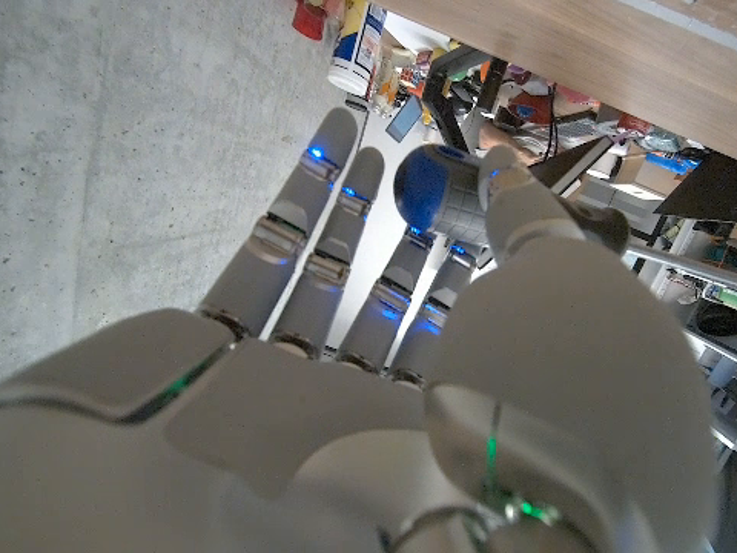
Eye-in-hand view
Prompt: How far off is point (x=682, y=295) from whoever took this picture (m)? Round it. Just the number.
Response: 1.93

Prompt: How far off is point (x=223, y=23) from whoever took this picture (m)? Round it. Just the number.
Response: 0.71

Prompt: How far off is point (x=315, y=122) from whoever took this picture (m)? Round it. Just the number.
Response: 1.41

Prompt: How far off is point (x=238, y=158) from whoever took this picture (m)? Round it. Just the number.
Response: 0.93

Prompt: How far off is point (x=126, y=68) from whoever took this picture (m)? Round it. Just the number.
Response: 0.55

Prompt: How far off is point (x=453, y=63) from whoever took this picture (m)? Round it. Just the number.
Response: 0.76

